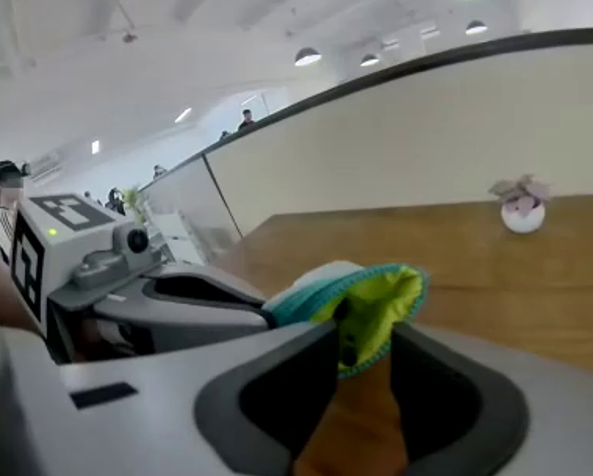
Is point <312, 68> less than 2 m away from where the picture was taken? (Y/N)
Answer:
N
Is point <163, 143> less than 6.5 m away from where the picture was taken? (Y/N)
Answer:
Y
Is point <238, 173> less than 0.3 m away from where the picture was taken? (Y/N)
Answer:
N
Is point <191, 43> less than 2 m away from where the picture was taken? (Y/N)
Answer:
N
